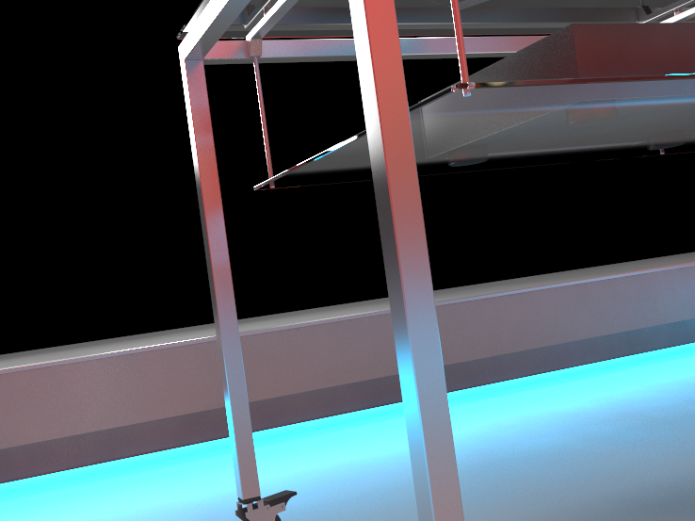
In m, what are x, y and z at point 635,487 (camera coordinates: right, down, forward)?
(0.40, 0.32, 1.17)

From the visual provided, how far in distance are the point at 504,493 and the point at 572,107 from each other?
0.64m

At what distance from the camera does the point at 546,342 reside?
212cm

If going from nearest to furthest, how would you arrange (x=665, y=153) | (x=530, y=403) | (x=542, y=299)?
(x=665, y=153) < (x=530, y=403) < (x=542, y=299)

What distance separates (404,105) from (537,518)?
0.69 m

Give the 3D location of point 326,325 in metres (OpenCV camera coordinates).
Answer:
(-0.05, 0.15, 1.89)

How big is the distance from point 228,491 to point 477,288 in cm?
131

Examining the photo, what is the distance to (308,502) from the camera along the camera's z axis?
4.28ft

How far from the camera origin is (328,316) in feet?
6.81

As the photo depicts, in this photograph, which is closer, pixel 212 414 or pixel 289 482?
pixel 289 482

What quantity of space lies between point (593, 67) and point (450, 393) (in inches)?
56.6

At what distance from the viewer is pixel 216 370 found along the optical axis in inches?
70.0

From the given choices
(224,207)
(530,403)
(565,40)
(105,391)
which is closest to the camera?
(565,40)

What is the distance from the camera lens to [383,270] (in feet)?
9.33

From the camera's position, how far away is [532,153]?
1128 mm

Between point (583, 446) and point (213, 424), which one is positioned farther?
point (213, 424)

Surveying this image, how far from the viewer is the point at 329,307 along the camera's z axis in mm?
2638

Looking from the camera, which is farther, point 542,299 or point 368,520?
point 542,299

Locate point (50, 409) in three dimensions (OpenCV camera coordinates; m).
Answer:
(-0.59, 0.30, 1.64)

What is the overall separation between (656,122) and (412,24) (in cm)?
38

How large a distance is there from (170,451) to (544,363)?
1.07 meters

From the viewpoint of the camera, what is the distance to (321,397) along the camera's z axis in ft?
6.84

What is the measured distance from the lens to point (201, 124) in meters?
1.08
